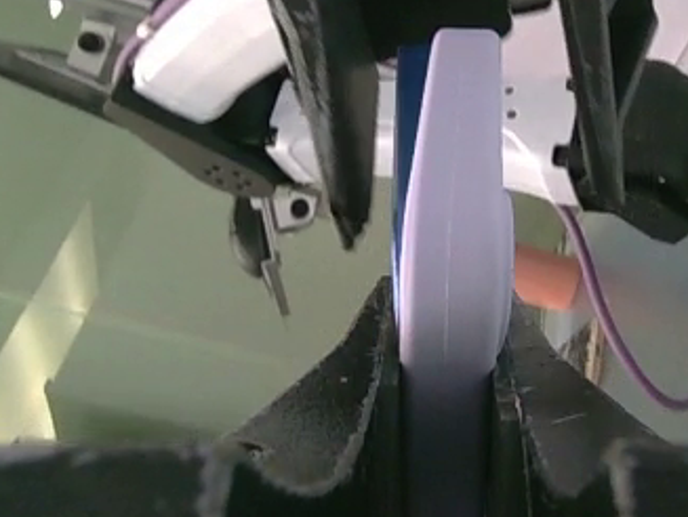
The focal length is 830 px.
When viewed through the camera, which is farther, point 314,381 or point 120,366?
point 120,366

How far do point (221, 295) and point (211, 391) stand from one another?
37.5 centimetres

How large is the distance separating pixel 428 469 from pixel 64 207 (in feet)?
5.107

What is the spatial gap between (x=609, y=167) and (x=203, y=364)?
176.9 cm

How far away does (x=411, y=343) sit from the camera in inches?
3.94

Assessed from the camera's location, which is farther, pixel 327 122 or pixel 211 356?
pixel 211 356

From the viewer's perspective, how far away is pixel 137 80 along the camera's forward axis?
1.582 ft

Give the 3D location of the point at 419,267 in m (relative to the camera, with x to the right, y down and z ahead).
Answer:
(0.009, 0.001, 0.100)

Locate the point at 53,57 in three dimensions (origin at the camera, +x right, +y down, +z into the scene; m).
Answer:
(-0.290, -0.204, 0.859)

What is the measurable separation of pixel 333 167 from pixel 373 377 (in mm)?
75

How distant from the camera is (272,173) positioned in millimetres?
536

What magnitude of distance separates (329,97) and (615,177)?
5.9 centimetres

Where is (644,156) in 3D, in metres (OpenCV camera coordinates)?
(0.161, -0.054, 0.422)

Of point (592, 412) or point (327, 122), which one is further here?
point (327, 122)

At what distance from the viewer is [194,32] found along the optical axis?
424 mm

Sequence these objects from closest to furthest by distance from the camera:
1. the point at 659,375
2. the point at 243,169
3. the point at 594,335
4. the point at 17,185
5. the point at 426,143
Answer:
the point at 426,143
the point at 243,169
the point at 659,375
the point at 594,335
the point at 17,185

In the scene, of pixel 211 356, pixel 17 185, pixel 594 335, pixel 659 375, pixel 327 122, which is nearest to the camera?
pixel 327 122

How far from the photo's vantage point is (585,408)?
85mm

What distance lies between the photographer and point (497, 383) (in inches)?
3.76

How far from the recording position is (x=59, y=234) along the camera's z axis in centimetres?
163.3

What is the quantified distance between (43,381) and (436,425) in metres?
2.134

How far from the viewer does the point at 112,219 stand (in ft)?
5.144

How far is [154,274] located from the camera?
166.3 centimetres
